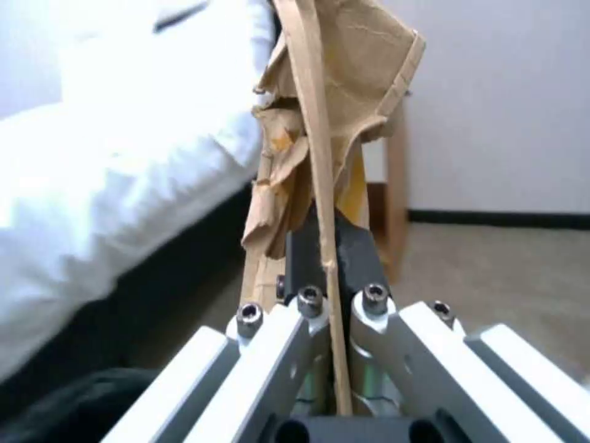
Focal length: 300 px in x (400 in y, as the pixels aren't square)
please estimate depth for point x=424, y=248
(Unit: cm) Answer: 115.6 centimetres.
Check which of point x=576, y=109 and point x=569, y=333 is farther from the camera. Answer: Point x=576, y=109.
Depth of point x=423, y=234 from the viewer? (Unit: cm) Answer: 124.3 centimetres.
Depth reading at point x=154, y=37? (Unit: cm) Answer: 150.4 centimetres.
